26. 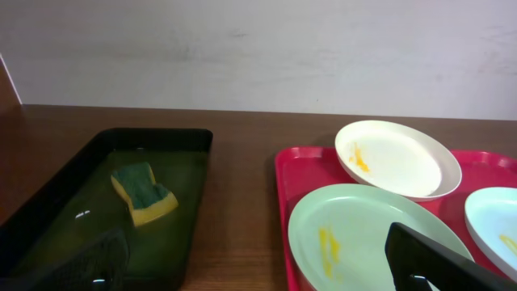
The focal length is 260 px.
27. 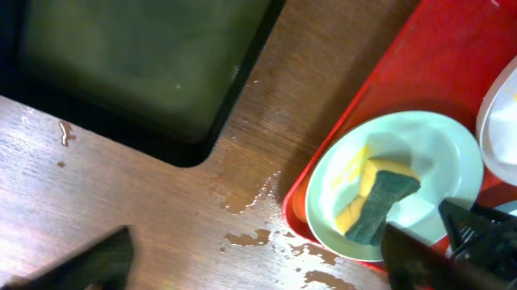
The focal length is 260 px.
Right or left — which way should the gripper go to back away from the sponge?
left

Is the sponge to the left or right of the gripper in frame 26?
left

